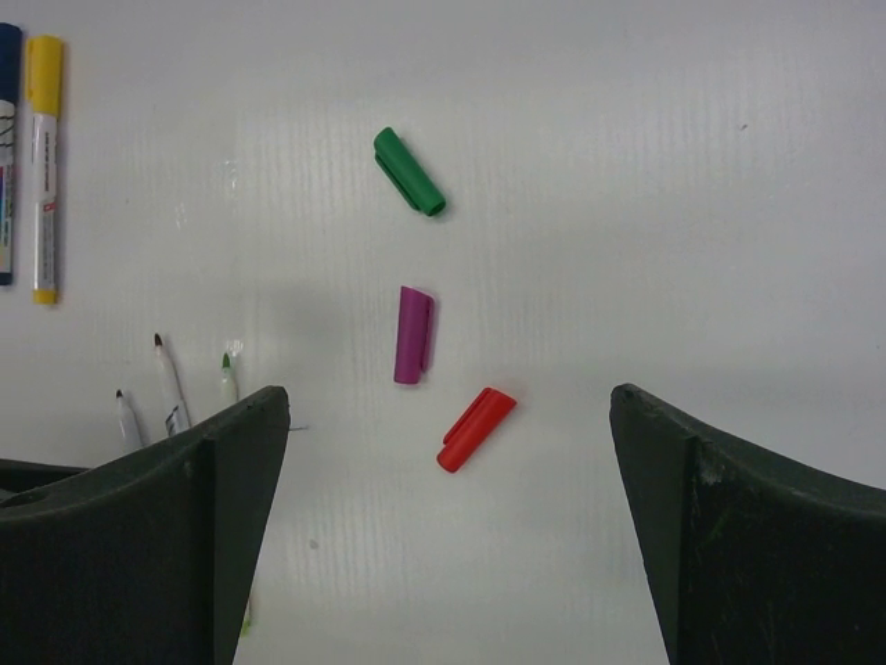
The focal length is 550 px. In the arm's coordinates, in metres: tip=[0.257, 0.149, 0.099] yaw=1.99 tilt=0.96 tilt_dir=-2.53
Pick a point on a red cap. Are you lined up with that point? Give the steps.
Red cap: at (493, 405)
Spot straight below the gripper: (503, 384)
Offset right in the image ~ -0.003 m
Offset up in the image ~ -0.007 m
Image right, in the arm's axes = (cos(yaw), sin(yaw)) = (cos(1.99), sin(1.99)) = (-0.407, 0.913)
Image up, in the arm's axes = (-sin(yaw), cos(yaw)) = (-0.913, -0.407)
Move = offset right * image right + offset up * image up = -0.003 * (-0.407, 0.913) + (-0.007) * (-0.913, -0.407) = (0.008, 0.000) m
New position = tip + move = (0.257, 0.149) + (0.008, 0.000) = (0.265, 0.149) m
Length of the move = sqrt(0.008**2 + 0.000**2) = 0.008 m
Lined up (within 0.02 m)? 0.008 < 0.02, so yes
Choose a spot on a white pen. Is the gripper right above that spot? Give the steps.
White pen: at (176, 408)
Spot straight below the gripper: (503, 384)
Offset right in the image ~ -0.162 m
Offset up in the image ~ -0.012 m
Image right, in the arm's axes = (cos(yaw), sin(yaw)) = (cos(1.99), sin(1.99)) = (-0.407, 0.913)
Image up, in the arm's axes = (-sin(yaw), cos(yaw)) = (-0.913, -0.407)
Move = offset right * image right + offset up * image up = -0.162 * (-0.407, 0.913) + (-0.012) * (-0.913, -0.407) = (0.077, -0.143) m
New position = tip + move = (0.257, 0.149) + (0.077, -0.143) = (0.334, 0.006) m
Length of the move = sqrt(0.077**2 + (-0.143)**2) = 0.162 m
Lined up (within 0.02 m)? 0.162 >= 0.02, so no
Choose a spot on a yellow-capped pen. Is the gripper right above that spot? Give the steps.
Yellow-capped pen: at (44, 49)
Spot straight below the gripper: (503, 384)
Offset right in the image ~ -0.236 m
Offset up in the image ~ 0.174 m
Image right, in the arm's axes = (cos(yaw), sin(yaw)) = (cos(1.99), sin(1.99)) = (-0.407, 0.913)
Image up, in the arm's axes = (-sin(yaw), cos(yaw)) = (-0.913, -0.407)
Move = offset right * image right + offset up * image up = -0.236 * (-0.407, 0.913) + 0.174 * (-0.913, -0.407) = (-0.063, -0.286) m
New position = tip + move = (0.257, 0.149) + (-0.063, -0.286) = (0.194, -0.137) m
Length of the move = sqrt((-0.063)**2 + (-0.286)**2) = 0.293 m
Lined up (within 0.02 m)? 0.293 >= 0.02, so no
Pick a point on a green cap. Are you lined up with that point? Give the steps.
Green cap: at (395, 160)
Spot straight below the gripper: (503, 384)
Offset right in the image ~ -0.044 m
Offset up in the image ~ 0.096 m
Image right, in the arm's axes = (cos(yaw), sin(yaw)) = (cos(1.99), sin(1.99)) = (-0.407, 0.913)
Image up, in the arm's axes = (-sin(yaw), cos(yaw)) = (-0.913, -0.407)
Move = offset right * image right + offset up * image up = -0.044 * (-0.407, 0.913) + 0.096 * (-0.913, -0.407) = (-0.070, -0.079) m
New position = tip + move = (0.257, 0.149) + (-0.070, -0.079) = (0.187, 0.070) m
Length of the move = sqrt((-0.070)**2 + (-0.079)**2) = 0.106 m
Lined up (within 0.02 m)? 0.106 >= 0.02, so no
